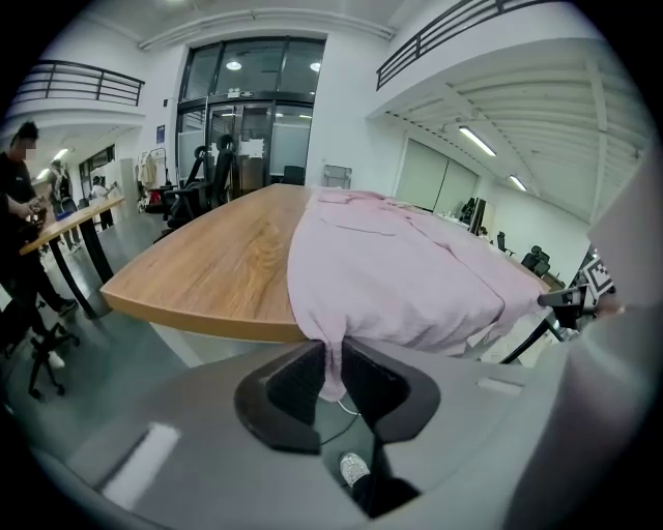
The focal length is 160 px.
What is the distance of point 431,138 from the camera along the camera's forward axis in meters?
3.120

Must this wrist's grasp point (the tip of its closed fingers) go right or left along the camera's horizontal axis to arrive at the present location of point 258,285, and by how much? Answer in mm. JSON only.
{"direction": "left", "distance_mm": 73}

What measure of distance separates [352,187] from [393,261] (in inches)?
155.28

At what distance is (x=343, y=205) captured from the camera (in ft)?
1.446

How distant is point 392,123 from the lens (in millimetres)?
2897

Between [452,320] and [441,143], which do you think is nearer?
[452,320]

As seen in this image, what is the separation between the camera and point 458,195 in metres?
4.249

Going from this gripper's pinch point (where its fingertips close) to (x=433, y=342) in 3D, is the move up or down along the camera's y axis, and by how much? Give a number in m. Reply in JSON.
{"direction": "down", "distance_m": 0.021}

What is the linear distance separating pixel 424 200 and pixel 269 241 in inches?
211.21

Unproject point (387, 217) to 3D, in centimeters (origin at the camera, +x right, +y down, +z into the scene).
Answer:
(15.5, -11.9, 39.4)

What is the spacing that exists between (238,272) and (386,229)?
0.886 ft

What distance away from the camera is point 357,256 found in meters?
0.187

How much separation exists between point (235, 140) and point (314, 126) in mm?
1909

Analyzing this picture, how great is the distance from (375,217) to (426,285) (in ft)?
0.839

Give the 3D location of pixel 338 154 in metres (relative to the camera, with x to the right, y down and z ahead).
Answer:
(0.194, -2.497, 3.199)

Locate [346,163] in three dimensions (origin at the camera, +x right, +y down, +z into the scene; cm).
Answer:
(39.3, -235.1, 331.8)

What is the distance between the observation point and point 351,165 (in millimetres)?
3359

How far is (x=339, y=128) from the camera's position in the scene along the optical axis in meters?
2.888

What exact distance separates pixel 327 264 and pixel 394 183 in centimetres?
449.1

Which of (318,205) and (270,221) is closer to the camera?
(270,221)

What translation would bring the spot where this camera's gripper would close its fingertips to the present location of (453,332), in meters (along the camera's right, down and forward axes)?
(0.112, 0.015, 0.011)

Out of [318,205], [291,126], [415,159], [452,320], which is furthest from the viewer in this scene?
[415,159]

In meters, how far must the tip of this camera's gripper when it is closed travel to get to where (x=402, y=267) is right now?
0.116

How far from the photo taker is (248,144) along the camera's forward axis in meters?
2.958

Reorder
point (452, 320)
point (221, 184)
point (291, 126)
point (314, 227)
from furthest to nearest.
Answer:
point (291, 126), point (221, 184), point (314, 227), point (452, 320)

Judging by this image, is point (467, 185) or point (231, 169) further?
point (467, 185)

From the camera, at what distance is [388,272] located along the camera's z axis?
6.53 inches
